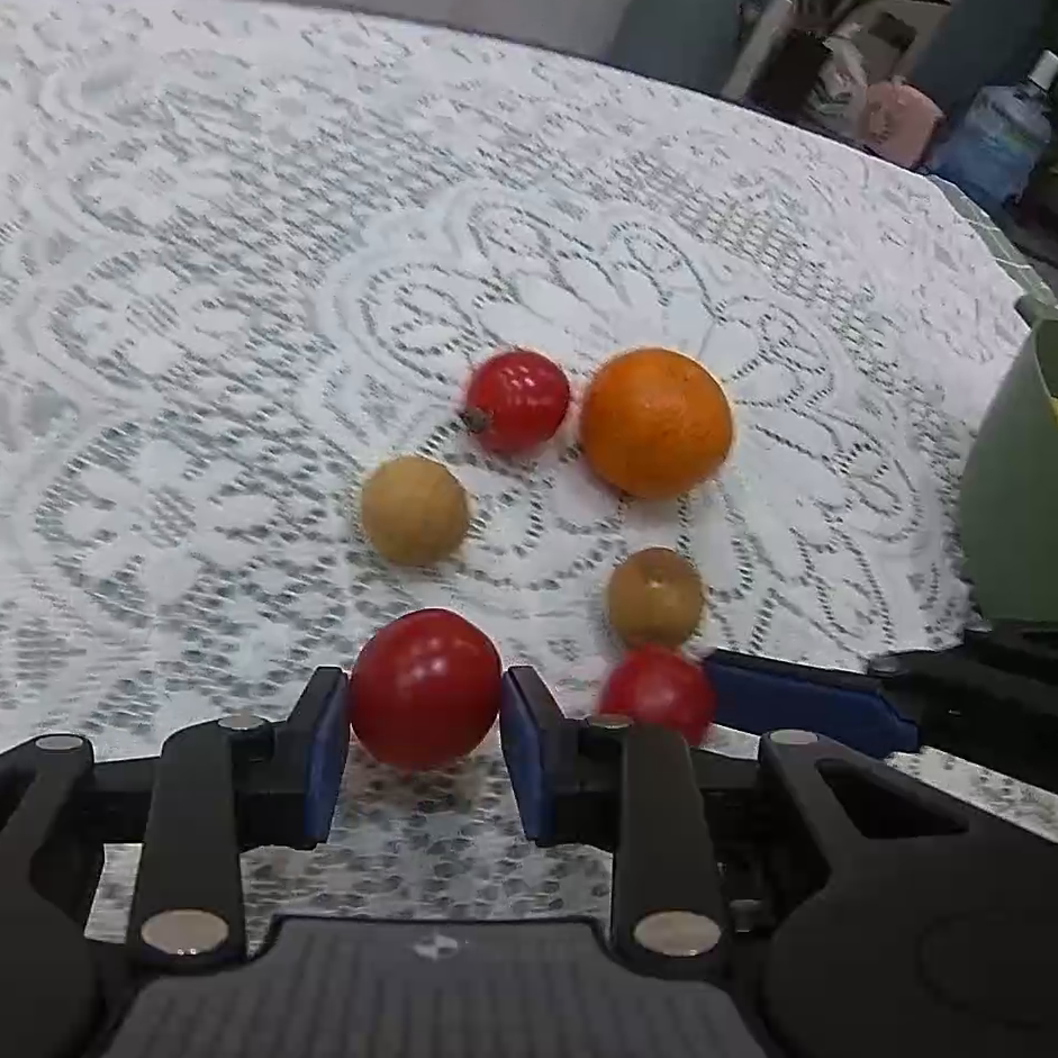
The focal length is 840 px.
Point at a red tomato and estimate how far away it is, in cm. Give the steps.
Pixel: (424, 687)
Opposite edges: (424, 609), (424, 770)
Size in pixels = 770 − 609 = 161 px
True size ≈ 3.0 cm
Depth = focal length × true size / size in pixels = 840 × 3.0 / 161 = 15.7 cm
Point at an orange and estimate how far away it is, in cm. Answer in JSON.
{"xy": [656, 423], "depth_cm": 23.2}
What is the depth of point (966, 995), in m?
0.04
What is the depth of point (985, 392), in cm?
39.3
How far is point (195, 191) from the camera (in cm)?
28.7
